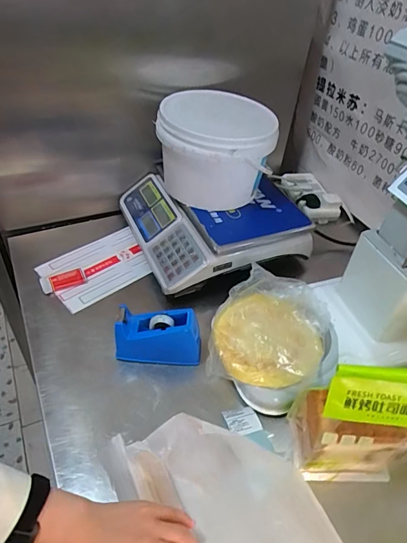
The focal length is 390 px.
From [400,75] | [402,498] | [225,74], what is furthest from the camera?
[225,74]

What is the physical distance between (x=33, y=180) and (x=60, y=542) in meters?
0.852

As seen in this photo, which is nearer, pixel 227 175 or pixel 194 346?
pixel 194 346

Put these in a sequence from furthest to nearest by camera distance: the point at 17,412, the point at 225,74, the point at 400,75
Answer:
the point at 17,412 > the point at 225,74 > the point at 400,75

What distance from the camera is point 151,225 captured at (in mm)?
855

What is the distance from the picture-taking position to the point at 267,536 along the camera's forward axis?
1.575ft

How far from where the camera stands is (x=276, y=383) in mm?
593

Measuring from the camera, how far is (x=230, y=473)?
0.523 m

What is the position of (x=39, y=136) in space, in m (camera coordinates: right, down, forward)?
(-0.486, -0.401, 1.162)

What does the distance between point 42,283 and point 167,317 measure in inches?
11.60

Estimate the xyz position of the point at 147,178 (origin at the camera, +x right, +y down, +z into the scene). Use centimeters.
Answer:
(-13.1, -21.6, 91.5)

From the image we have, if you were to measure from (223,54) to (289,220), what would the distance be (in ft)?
1.850

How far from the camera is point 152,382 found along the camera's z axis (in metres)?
0.644

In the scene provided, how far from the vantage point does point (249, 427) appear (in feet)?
1.869

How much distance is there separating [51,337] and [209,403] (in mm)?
300

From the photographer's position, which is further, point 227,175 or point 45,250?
point 45,250

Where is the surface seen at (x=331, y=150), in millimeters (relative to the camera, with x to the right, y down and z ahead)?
(331, -313, 1013)

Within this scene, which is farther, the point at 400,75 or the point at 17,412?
the point at 17,412

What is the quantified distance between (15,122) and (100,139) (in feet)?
0.946

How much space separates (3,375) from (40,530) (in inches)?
48.16

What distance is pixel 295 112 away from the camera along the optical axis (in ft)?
3.435

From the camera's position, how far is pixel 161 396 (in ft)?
2.056

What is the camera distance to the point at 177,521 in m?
0.437
